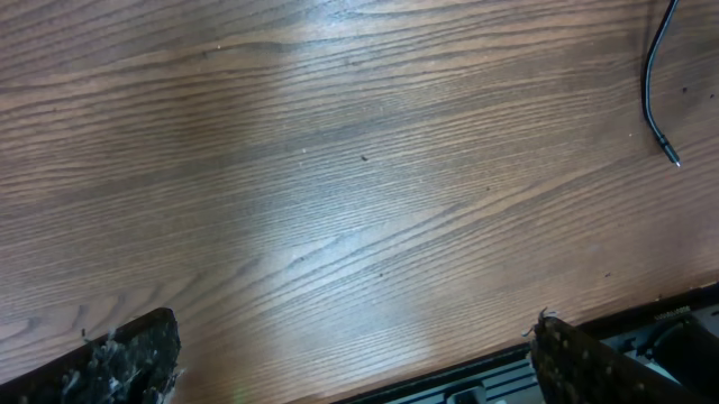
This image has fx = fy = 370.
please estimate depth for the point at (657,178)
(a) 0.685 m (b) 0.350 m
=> b
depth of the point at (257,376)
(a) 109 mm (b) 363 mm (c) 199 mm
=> b
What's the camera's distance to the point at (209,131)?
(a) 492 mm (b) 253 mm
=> b
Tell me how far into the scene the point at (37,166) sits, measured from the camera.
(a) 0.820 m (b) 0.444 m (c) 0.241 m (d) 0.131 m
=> c
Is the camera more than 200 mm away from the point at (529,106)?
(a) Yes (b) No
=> a
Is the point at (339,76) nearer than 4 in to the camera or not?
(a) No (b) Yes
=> a
